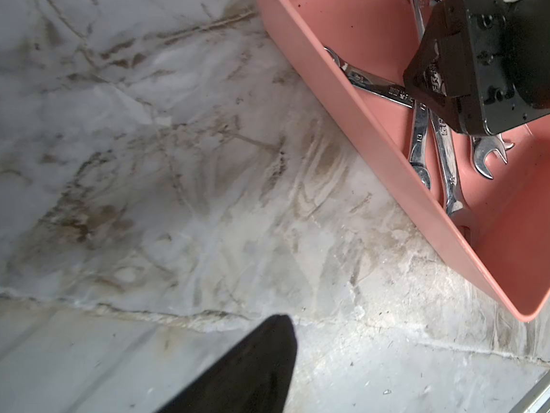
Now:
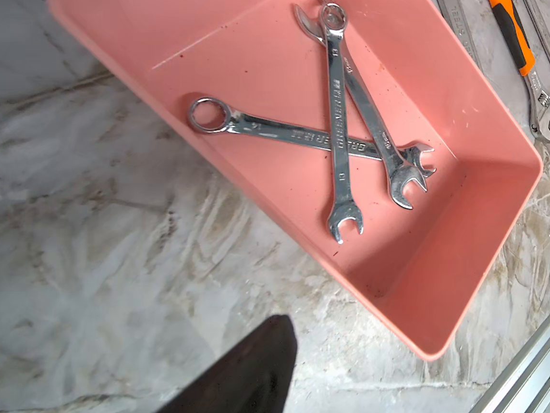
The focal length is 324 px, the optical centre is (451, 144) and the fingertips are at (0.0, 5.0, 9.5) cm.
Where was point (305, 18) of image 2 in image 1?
out of view
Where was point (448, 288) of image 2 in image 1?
[527, 258]
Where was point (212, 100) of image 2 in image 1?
[326, 49]
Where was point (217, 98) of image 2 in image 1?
[330, 48]
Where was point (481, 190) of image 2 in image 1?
out of view
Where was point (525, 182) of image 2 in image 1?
out of view
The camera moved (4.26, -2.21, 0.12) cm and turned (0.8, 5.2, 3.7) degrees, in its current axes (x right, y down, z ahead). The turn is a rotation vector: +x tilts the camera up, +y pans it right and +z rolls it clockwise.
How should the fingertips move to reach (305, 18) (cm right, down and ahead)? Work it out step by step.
In image 1: out of view, so can't triangulate
Depth ≈ 24.1 cm
Right of the camera ≈ -10.9 cm
Down from the camera ≈ -8.8 cm
From the fingertips = (right, down, depth) − fingertips = (-10.9, -8.8, 24.1) − (0.0, 5.0, 9.5) = (-10.9, -13.8, 14.6) cm
If I closed now, would that point be between the fingertips? no
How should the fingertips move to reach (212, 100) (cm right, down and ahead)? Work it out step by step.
In image 1: (326, 49)
Lens distortion: small
Corrected for the turn = (326, 49) rotated by (-0.8, -5.2, -3.7) degrees = (285, 60)
Parallax in x = 285 − 212 = 73 px
Pixels from centre = 285 − 451 = -166 px
Depth = (focal length × move right − pixels from centre × move ahead) / parallax = (324 × 4.26 − (-166) × 0.12) / 73 = (1380.24 − (-19.92)) / 73 = 1400.16 / 73 = 19.2 cm
Right of the camera = (x − centre x) × depth / focal length = (212 − 451) × 19.2 / 324 = -14.2 cm
Down from the camera = (y − centre y) × depth / focal length = (100 − 144) × 19.2 / 324 = -2.6 cm
From the fingertips = (right, down, depth) − fingertips = (-14.2, -2.6, 19.2) − (0.0, 5.0, 9.5) = (-14.2, -7.6, 9.7) cm
If I closed now, would that point be between the fingertips? no
